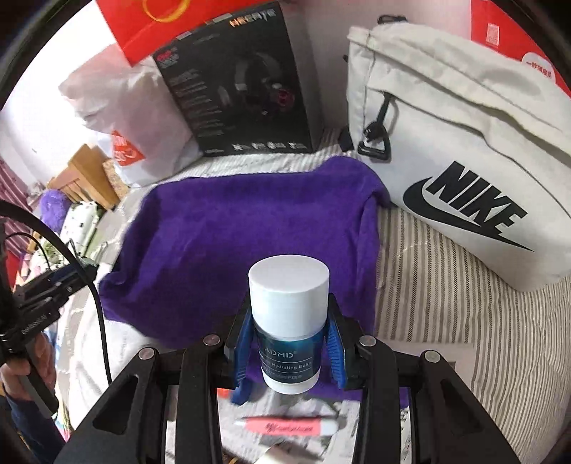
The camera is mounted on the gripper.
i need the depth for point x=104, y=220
56.8 cm

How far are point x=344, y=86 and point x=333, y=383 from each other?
37.8 cm

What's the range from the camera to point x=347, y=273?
20.1 cm

